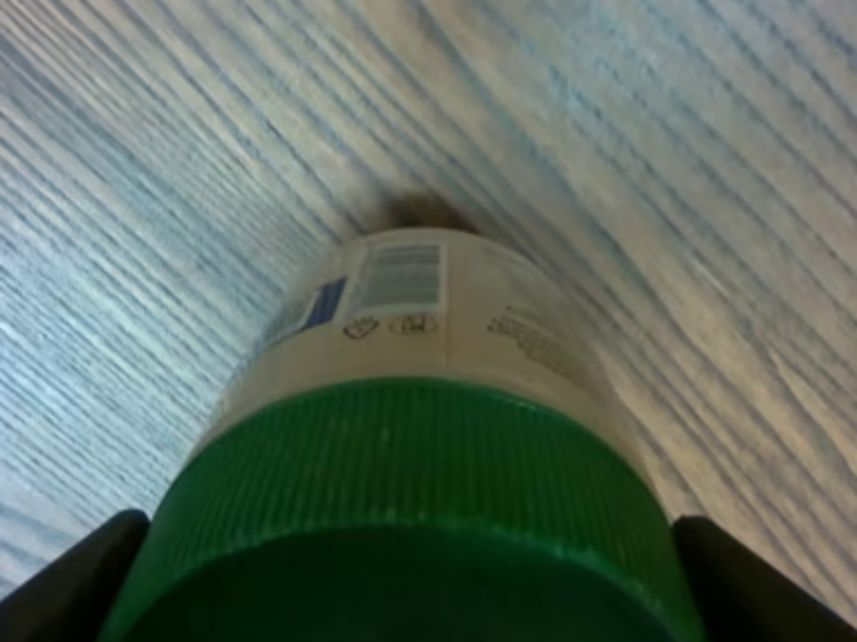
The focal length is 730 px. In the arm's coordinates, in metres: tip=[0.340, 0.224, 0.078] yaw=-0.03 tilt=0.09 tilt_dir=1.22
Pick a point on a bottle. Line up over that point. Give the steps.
Bottle: at (393, 344)
Where the gripper would land: (424, 316)
Offset right in the image ≈ -0.005 m
Offset up in the image ≈ 0.029 m (as if seen from straight overhead; perspective puts the point's pixel below the landing spot)
Image right, in the arm's axes = (cos(yaw), sin(yaw)) = (cos(-0.03), sin(-0.03)) = (1.000, -0.030)
Image up, in the arm's axes = (-sin(yaw), cos(yaw)) = (0.030, 1.000)
Move = offset right * image right + offset up * image up = -0.005 * (1.000, -0.030) + 0.029 * (0.030, 1.000) = (-0.004, 0.029) m
New position = tip + move = (0.340, 0.224) + (-0.004, 0.029) = (0.336, 0.253) m
Distance to move = sqrt((-0.004)^2 + 0.029^2) = 0.029 m
Lined up before the move (within 0.02 m)? 0.029 >= 0.02, so no
